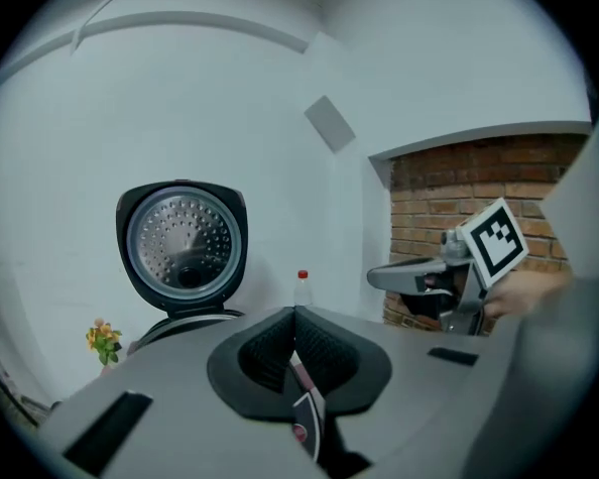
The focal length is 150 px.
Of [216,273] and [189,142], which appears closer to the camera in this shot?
[216,273]

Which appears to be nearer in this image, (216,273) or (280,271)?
(216,273)

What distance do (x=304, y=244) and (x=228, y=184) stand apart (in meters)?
0.37

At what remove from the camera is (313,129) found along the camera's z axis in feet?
1.96

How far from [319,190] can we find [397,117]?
432 millimetres

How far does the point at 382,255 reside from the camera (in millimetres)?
662

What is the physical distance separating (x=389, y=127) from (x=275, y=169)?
47.3 cm

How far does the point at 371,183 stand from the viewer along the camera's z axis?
0.59 meters

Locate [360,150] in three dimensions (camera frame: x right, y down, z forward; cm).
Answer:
(25.6, -36.7, 55.5)

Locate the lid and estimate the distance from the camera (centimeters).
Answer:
[183,246], 25.6 centimeters

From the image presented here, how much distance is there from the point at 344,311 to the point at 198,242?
2.246 ft

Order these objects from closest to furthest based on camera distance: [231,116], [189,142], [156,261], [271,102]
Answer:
[156,261] < [189,142] < [231,116] < [271,102]

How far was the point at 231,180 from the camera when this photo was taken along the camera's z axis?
1.477ft

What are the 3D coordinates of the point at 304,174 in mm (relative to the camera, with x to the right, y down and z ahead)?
(20, -266, 594)

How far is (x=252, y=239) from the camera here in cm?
51.2

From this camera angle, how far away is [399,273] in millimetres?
158

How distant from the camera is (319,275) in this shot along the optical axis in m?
0.68

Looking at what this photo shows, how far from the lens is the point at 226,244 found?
30.4 cm
